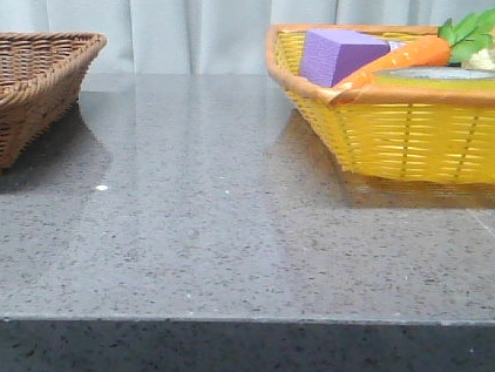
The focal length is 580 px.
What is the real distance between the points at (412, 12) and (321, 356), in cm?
73.0
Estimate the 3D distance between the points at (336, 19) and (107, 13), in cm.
31.9
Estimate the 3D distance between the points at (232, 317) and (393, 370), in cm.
7.7
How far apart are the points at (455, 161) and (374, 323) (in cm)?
15.6
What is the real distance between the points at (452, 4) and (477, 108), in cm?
55.8
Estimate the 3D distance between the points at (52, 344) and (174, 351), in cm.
5.4
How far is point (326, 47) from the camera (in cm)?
57.3
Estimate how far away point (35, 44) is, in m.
0.66
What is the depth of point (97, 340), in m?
0.26
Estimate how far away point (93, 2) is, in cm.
80.0
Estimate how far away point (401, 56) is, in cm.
53.6
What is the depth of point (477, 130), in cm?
33.8
